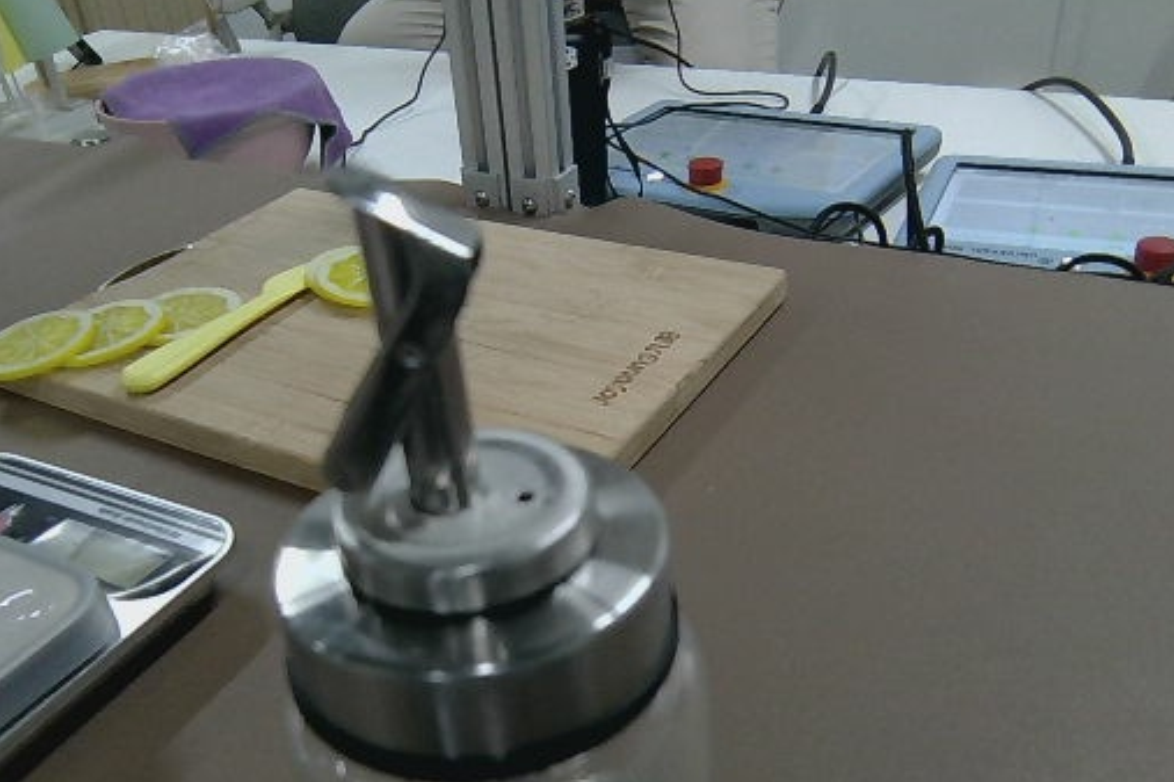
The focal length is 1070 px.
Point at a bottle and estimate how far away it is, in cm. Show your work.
Pixel: (499, 720)
Edges: (288, 661), (682, 621)
Size in the image = sqrt((682 - 288)**2 + (661 - 621)**2) = 396 px
True size ~ 5.8 cm
Distance = focal length * true size / size in the image = 1070 * 5.8 / 396 = 15.7 cm
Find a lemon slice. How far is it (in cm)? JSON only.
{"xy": [35, 346], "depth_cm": 50.7}
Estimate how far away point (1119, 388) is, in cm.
46.3
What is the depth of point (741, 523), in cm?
40.6
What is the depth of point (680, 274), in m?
0.544
